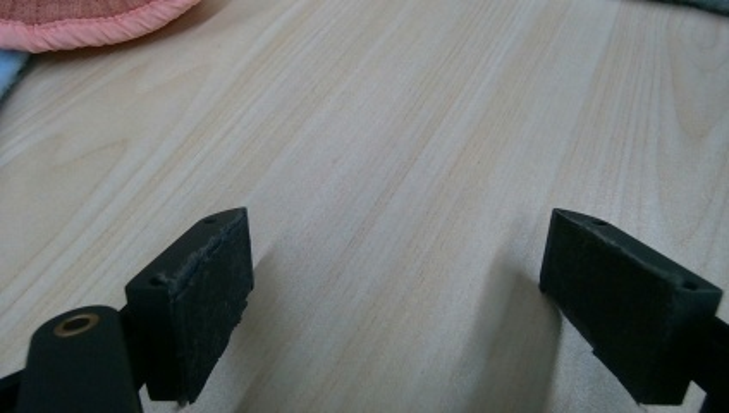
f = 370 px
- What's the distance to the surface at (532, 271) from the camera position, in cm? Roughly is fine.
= 10
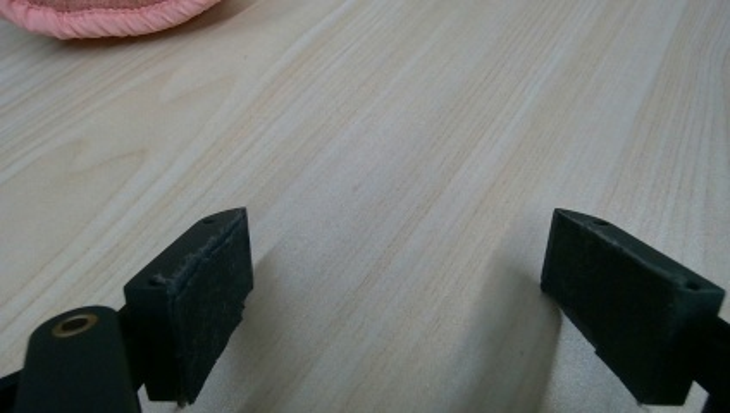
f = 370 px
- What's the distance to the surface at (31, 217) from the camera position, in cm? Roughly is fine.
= 11
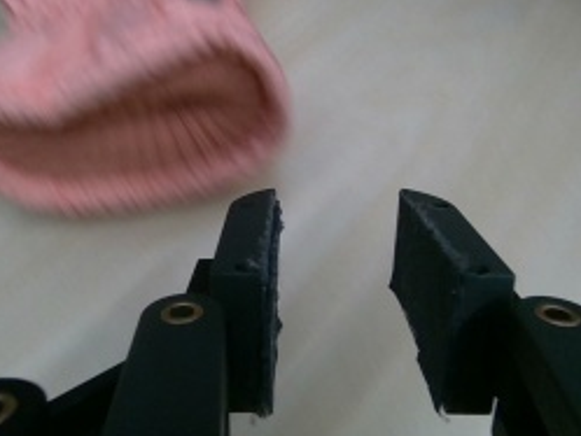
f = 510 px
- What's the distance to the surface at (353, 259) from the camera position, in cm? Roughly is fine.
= 16
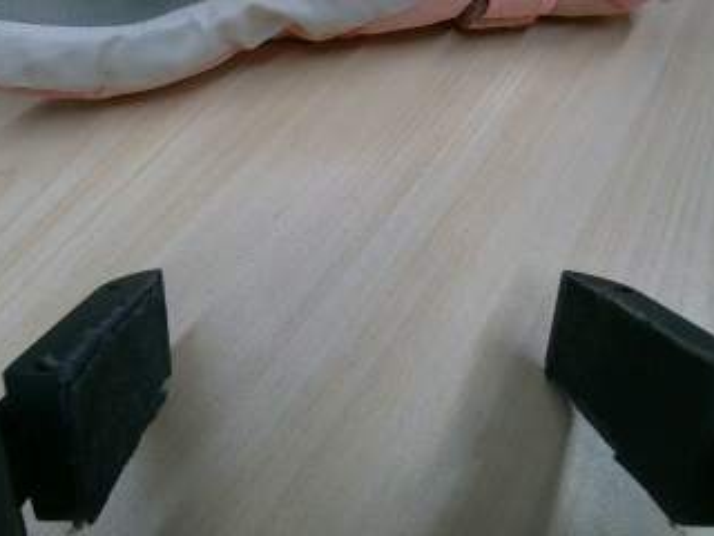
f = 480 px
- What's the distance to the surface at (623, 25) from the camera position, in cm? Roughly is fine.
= 16
